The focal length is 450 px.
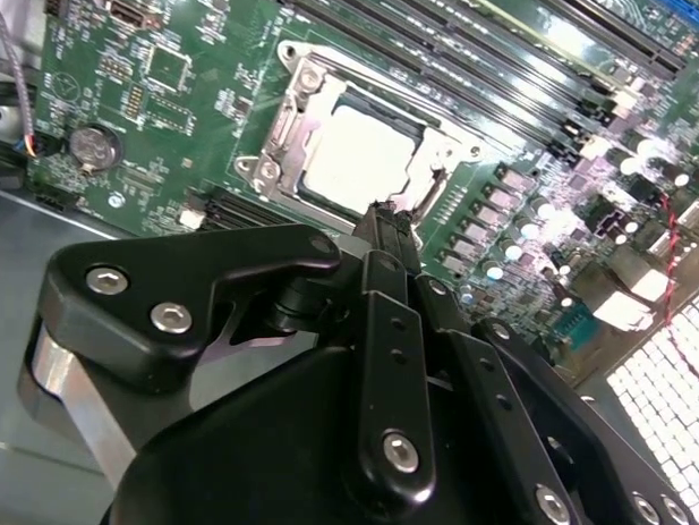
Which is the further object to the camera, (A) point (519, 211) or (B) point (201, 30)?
(A) point (519, 211)

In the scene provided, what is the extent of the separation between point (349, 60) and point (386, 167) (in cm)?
4.8

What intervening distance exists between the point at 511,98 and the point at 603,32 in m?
0.042

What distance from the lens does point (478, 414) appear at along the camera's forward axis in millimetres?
80

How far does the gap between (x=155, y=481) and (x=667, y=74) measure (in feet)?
0.766

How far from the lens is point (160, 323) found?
0.070 metres

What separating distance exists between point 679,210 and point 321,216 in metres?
0.171

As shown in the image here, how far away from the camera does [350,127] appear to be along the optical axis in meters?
0.198

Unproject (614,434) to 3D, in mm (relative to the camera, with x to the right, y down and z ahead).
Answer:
(57, 37, 95)

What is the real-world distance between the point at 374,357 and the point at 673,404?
0.185m

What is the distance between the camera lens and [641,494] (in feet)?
0.266

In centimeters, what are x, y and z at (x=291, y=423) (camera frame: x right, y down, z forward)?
(-0.9, 2.5, 7.0)

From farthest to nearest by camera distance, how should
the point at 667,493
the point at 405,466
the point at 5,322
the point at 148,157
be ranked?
the point at 148,157 → the point at 5,322 → the point at 667,493 → the point at 405,466

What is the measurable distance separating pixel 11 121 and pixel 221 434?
0.783 ft

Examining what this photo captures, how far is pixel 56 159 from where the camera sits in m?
0.216

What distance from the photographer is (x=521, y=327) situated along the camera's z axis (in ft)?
0.862

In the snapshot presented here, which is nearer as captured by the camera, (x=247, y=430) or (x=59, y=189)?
(x=247, y=430)

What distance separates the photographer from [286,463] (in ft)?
0.207

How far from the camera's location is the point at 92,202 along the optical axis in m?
0.228

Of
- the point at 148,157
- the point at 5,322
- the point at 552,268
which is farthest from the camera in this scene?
the point at 552,268

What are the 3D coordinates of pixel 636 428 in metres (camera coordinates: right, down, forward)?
(0.134, 0.077, 0.208)

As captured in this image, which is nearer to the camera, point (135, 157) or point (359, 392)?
point (359, 392)

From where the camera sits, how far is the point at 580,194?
0.219 m
